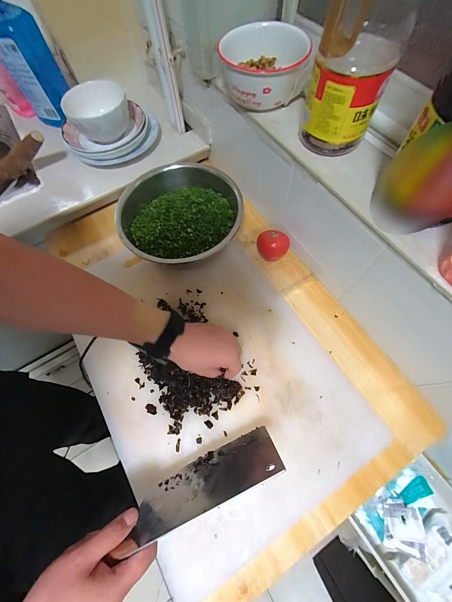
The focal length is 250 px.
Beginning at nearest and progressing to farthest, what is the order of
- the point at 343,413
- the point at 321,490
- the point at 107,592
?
1. the point at 107,592
2. the point at 321,490
3. the point at 343,413

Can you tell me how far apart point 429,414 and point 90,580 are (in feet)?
1.696

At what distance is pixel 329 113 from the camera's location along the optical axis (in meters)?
0.325

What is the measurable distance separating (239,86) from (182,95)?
0.293 m

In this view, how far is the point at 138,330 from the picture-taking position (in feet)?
1.029

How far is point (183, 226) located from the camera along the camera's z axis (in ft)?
1.675

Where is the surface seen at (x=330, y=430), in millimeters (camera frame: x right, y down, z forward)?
(173, 214, 410)

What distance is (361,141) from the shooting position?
1.247 ft

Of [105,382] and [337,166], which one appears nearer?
[337,166]

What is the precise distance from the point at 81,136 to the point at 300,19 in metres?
0.522

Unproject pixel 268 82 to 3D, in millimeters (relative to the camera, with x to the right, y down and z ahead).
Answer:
(65, -331, 377)

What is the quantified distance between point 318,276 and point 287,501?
39.9 centimetres

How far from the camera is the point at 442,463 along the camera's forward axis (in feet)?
1.711

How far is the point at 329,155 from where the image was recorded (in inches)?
15.07

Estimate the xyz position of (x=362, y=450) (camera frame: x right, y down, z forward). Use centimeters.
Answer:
(21.9, 24.1, 40.0)

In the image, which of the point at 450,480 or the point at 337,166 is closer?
the point at 337,166

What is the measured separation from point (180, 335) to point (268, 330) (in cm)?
20.6

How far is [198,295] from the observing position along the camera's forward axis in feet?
1.703

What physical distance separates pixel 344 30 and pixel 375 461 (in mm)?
581

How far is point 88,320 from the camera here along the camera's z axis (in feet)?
0.956

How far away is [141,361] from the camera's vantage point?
465mm

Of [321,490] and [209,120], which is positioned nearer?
[321,490]

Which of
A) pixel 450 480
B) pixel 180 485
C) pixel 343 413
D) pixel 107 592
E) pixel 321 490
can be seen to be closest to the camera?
pixel 107 592
